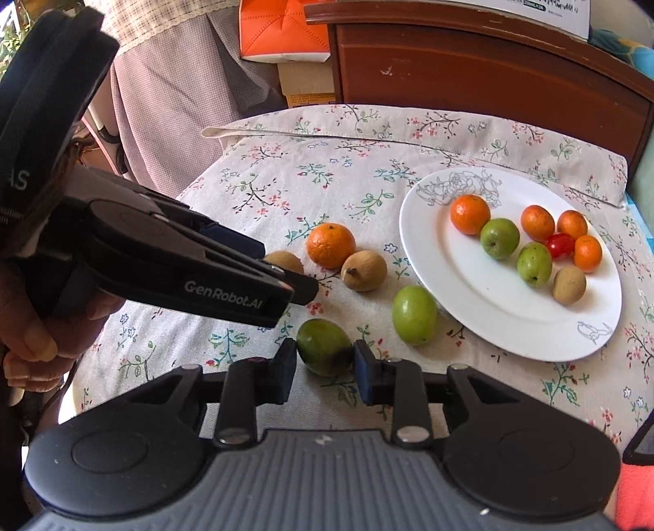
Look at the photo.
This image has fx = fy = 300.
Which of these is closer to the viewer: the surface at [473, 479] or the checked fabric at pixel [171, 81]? surface at [473, 479]
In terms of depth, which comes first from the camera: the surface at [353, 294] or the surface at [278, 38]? surface at [353, 294]
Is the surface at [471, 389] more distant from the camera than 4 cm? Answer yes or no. Yes.
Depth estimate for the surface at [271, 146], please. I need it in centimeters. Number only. 35.0
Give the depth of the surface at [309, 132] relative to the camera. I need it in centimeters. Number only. 35.9
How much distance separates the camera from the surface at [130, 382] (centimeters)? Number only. 17.4
